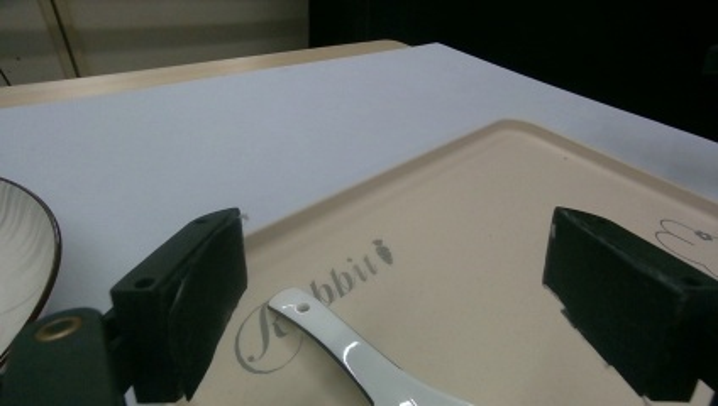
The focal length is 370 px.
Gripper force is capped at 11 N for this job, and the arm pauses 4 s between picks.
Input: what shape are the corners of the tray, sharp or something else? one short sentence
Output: The visible tray corner is rounded.
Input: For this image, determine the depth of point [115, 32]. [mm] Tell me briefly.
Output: About 1183 mm.
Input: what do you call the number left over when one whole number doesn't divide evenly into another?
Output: The remainder
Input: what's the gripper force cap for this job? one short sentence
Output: The gripper force is capped at 11 N.
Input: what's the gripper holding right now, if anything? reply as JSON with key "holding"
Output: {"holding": null}
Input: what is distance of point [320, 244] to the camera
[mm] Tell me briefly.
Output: 212 mm from the camera.
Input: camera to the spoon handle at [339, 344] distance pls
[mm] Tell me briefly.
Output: It's 160 mm away.
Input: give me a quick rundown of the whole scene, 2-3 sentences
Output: A beige tray with grey printed lettering sits on a pale tabletop, with a white spoon lying on it. The two dark gripper fingers are apart, and part of a pale dish with a dark rim shows at the left edge. The background is mostly dark on the right.
